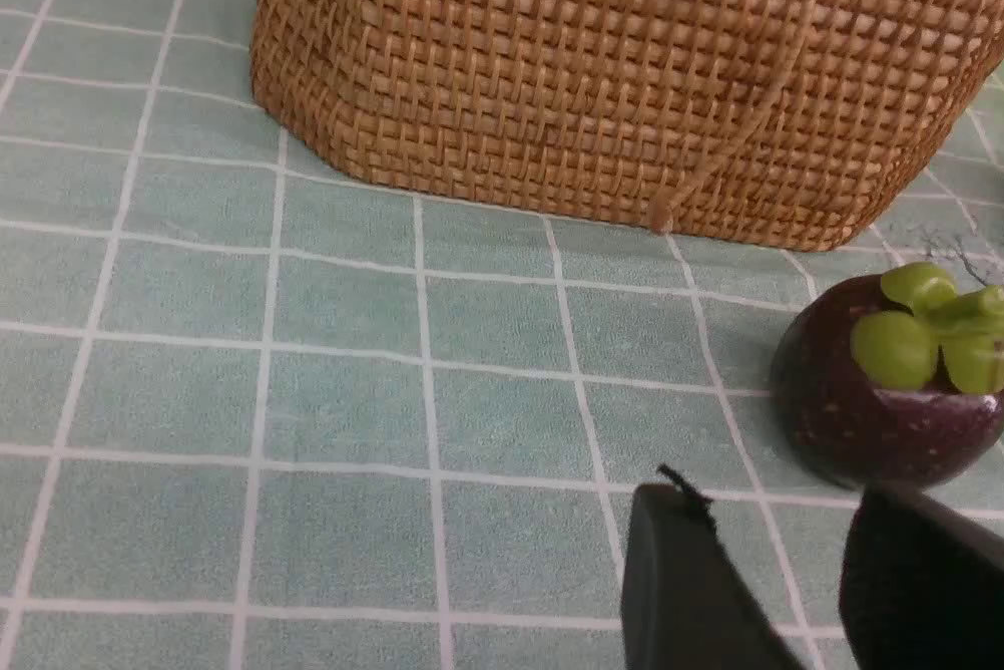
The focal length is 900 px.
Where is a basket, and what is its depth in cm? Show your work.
Location: (577, 99)
Edges: (255, 99), (972, 99)
Size in pixels = 972 - 255 = 717 px
Real size ≈ 25.1 cm
Distance = focal length × real size / size in pixels = 900 × 25.1 / 717 = 31.5 cm
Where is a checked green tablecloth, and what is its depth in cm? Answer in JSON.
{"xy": [175, 399], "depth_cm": 24.6}
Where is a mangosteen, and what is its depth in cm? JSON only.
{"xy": [879, 419], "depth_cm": 24.8}
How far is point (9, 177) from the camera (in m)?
0.289
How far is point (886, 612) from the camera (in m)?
0.103
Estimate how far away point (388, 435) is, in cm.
25.4
